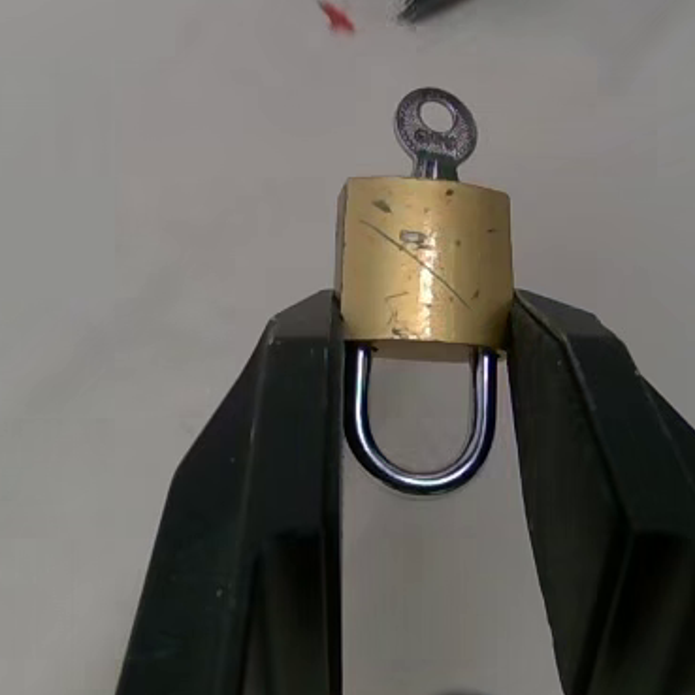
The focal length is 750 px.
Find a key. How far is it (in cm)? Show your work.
Position in the image: (432, 130)
Edge pixels: (396, 133), (477, 133)
Size in pixels = 477 - 396 = 81 px
True size ≈ 1.1 cm
Depth = focal length × true size / size in pixels = 750 × 1.1 / 81 = 10.2 cm
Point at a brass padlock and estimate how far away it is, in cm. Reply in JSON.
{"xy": [424, 258], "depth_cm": 9.4}
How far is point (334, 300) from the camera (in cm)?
9.7
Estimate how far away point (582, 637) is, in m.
0.068
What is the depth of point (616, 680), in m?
0.066
